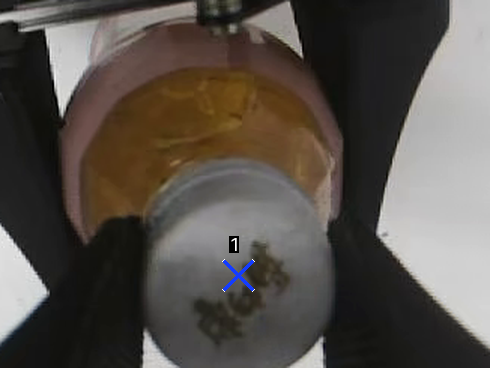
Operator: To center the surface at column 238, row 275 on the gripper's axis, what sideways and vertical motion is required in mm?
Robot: 0 millimeters left and 11 millimeters up
